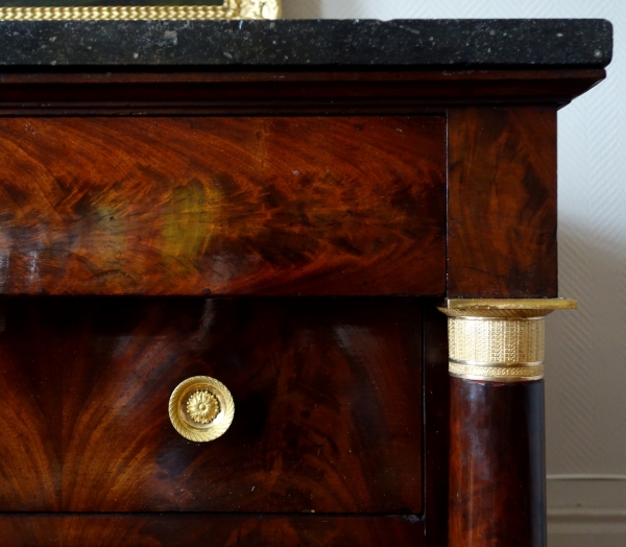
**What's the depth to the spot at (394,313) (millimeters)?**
684

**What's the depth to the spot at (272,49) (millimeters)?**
615

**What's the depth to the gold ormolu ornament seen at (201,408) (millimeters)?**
666

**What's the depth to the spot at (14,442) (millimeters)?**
689

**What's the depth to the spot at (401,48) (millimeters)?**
614

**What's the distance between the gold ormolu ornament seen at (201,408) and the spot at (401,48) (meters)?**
0.304

